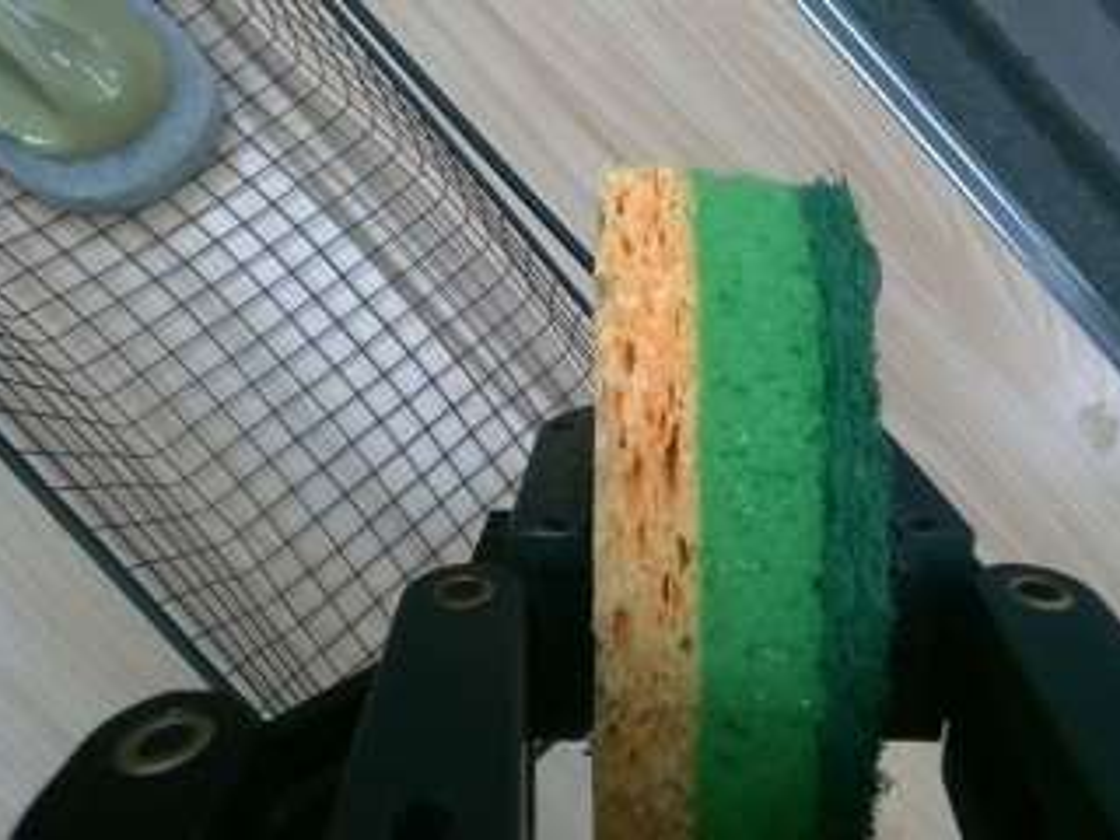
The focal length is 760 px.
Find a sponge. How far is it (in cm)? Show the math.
Location: (740, 530)
Edge pixels: (596, 502), (887, 502)
Apparent size = 887 - 596 = 291 px
Actual size ≈ 2.6 cm
Depth = focal length × actual size / apparent size = 760 × 2.6 / 291 = 6.8 cm
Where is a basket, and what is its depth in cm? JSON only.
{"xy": [260, 365], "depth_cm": 27.9}
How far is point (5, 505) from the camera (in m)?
0.252
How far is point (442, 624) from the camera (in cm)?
6.7
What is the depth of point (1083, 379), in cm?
37.4
